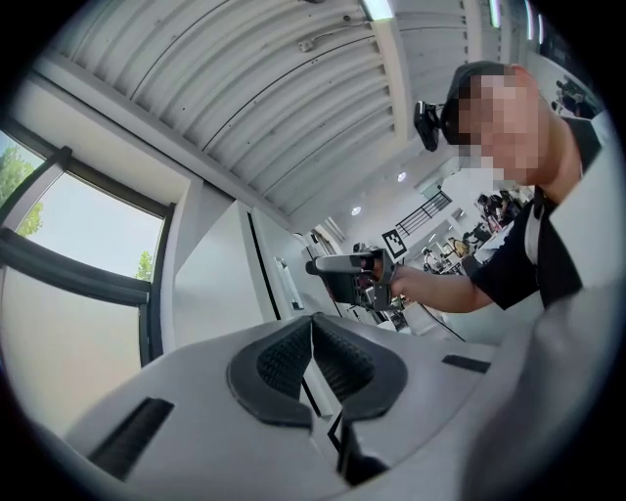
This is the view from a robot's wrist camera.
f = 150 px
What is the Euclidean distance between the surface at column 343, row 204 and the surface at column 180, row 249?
1.69 m
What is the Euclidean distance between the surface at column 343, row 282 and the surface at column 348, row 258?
0.05 m
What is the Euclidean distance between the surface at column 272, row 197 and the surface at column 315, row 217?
0.57 m
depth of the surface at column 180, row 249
0.54 m
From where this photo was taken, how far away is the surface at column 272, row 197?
1.62 m
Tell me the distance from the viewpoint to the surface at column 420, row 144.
1.43 m
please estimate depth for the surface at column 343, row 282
0.26 m
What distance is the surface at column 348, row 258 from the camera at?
0.23 m
